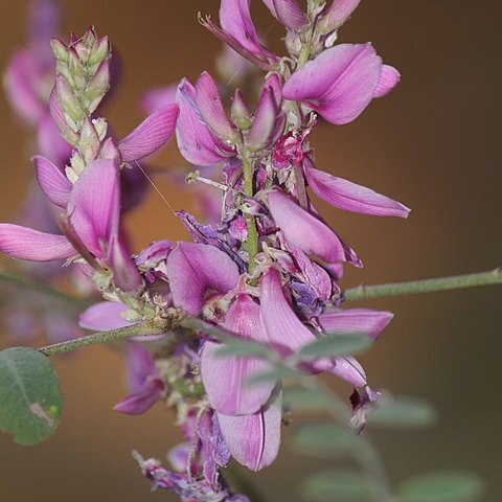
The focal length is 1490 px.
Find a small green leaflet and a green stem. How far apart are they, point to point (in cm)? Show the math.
Small green leaflet: pixel (336, 345), depth: about 14.1 cm
Green stem: pixel (106, 337), depth: about 15.0 cm
Difference in the image plane: about 2.3 cm
Depth difference = 15.0 - 14.1 = 0.9 cm
Straight-line distance = sqrt(difference in the image plane^2 + depth difference^2) = sqrt(2.3^2 + 0.9^2) = 2.5 cm
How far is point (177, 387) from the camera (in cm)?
17.9
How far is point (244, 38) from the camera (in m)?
0.16
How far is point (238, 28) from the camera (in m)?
0.16
